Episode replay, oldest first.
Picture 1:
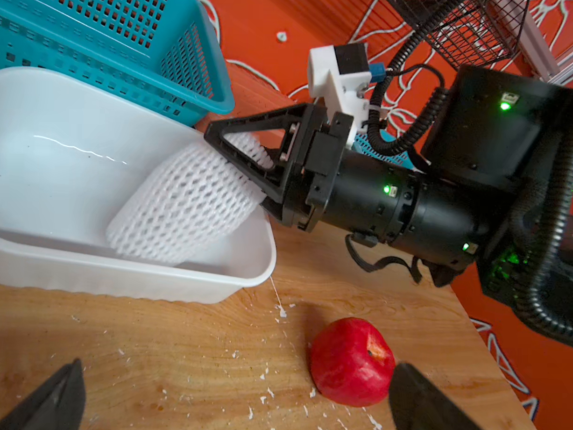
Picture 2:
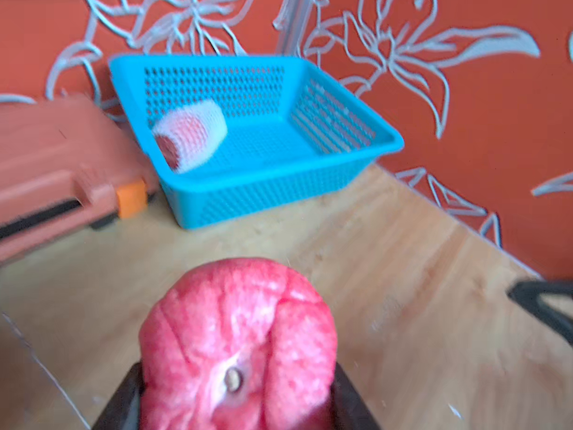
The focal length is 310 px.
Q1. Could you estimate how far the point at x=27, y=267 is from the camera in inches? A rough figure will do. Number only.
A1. 11

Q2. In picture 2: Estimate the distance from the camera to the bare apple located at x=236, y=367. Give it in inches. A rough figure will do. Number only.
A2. 3

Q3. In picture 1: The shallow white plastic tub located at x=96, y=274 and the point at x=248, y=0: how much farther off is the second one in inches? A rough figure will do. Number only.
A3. 11

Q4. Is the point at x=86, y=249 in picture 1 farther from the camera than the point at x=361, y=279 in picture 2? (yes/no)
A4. no

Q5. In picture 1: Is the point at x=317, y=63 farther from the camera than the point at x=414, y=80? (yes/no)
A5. no

